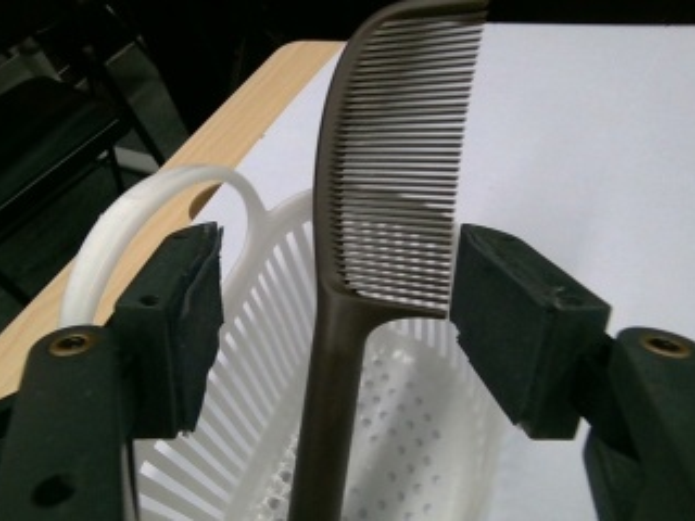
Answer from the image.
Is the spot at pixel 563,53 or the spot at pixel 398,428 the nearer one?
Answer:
the spot at pixel 398,428
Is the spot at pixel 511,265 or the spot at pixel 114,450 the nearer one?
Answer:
the spot at pixel 114,450
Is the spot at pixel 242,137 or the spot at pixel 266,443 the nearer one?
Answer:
the spot at pixel 266,443
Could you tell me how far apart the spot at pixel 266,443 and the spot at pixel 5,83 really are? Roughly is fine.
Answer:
around 1510 mm
